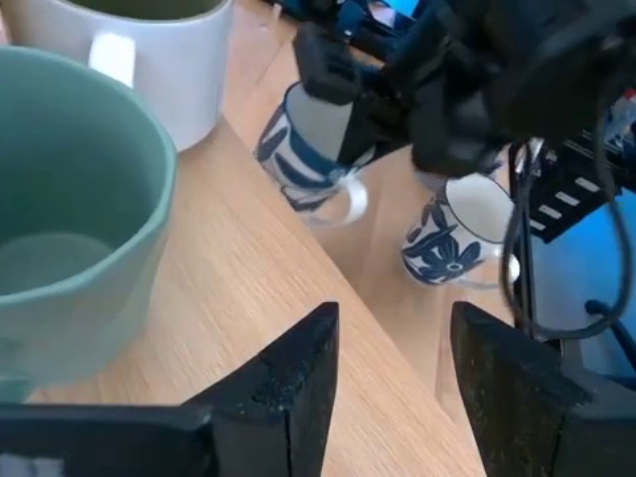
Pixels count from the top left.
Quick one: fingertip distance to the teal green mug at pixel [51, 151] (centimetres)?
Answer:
~14.0 centimetres
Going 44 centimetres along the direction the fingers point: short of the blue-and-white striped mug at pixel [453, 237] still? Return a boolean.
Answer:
false
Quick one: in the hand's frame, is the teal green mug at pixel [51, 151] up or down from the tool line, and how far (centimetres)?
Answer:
3.3 centimetres up
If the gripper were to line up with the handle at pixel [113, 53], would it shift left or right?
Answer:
left
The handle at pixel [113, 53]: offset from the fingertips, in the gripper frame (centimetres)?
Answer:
10.5 centimetres left / 6.8 centimetres up / 8.5 centimetres forward
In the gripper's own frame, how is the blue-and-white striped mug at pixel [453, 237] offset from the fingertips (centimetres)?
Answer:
8.0 centimetres right / 7.4 centimetres down / 27.3 centimetres forward
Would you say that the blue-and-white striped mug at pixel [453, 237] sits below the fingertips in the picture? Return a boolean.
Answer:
false
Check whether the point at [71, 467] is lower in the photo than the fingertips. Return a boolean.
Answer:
true
